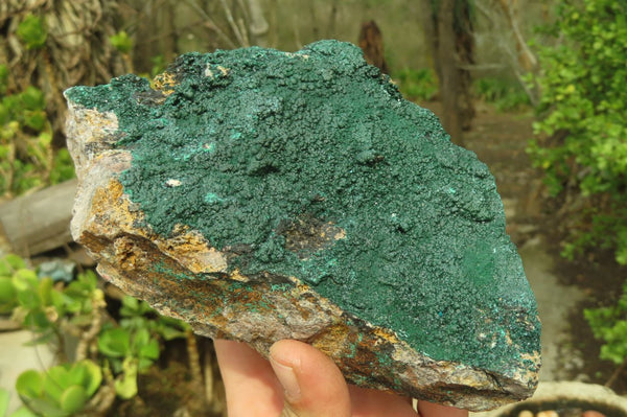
In this image, the depth of the stone on ground located at (308,221) is roughly 226 mm.
The physical length of the stone on ground located at (308,221) comes to roughly 150 mm.
